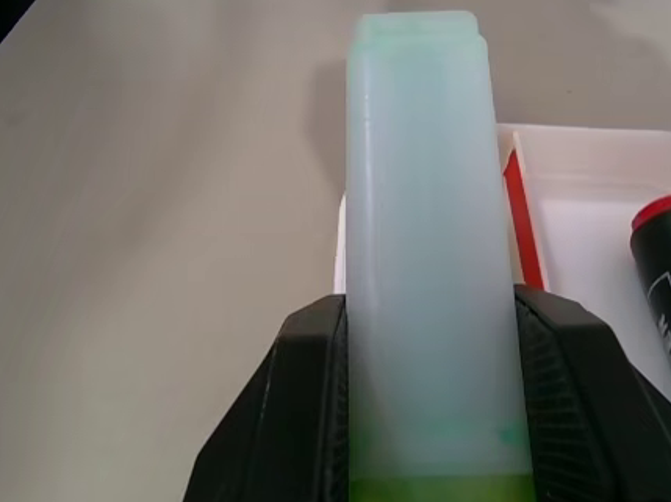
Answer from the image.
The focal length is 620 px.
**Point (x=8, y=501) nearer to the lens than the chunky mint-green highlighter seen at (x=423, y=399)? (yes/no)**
No

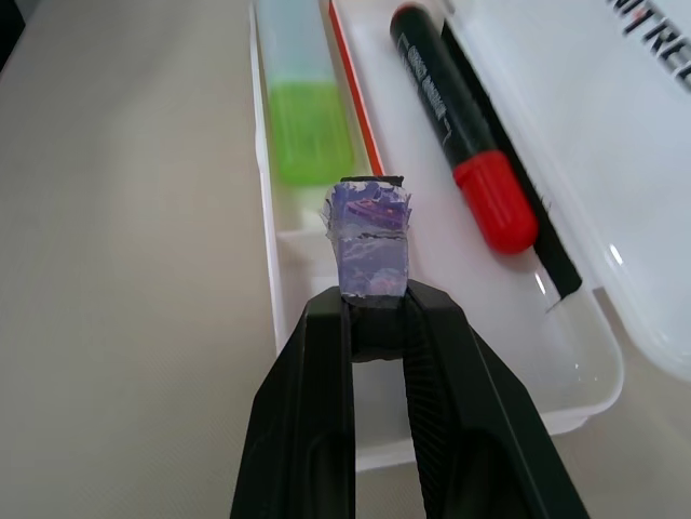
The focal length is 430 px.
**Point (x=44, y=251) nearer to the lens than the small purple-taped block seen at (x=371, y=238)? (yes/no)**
No

